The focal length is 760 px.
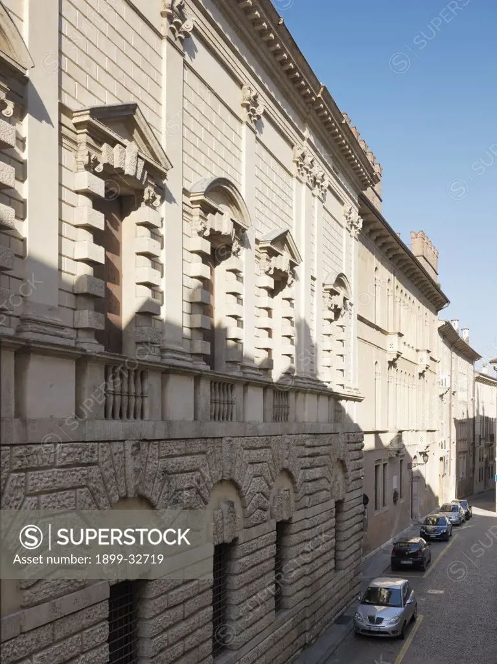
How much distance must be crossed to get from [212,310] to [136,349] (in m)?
3.97

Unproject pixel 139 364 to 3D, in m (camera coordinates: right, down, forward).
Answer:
(-1.70, 0.50, 11.84)

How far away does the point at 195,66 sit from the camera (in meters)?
14.9

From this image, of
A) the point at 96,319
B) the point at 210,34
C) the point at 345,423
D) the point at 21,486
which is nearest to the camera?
the point at 21,486

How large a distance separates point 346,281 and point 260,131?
8515 millimetres

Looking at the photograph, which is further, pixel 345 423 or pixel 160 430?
pixel 345 423

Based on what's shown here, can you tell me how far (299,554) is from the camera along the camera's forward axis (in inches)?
784

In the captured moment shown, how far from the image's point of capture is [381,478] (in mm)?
35688

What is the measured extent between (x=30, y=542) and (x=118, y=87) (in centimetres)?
703

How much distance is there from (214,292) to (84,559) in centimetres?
728

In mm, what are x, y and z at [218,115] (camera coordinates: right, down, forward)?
(-647, -4602, 16094)

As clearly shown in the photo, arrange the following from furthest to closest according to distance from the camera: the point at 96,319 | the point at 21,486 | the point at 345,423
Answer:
the point at 345,423
the point at 96,319
the point at 21,486

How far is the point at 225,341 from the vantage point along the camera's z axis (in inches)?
635

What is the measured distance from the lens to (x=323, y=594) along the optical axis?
2206cm

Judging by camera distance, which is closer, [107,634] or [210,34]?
[107,634]

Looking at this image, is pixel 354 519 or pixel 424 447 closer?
pixel 354 519

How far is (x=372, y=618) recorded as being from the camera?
21500 mm

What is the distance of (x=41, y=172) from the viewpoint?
9.80 metres

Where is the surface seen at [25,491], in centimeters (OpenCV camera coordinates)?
(-264, 189, 899)

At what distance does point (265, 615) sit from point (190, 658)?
4306mm

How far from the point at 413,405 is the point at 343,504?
22.1 metres

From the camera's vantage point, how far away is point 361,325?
31.9m

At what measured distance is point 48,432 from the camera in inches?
372
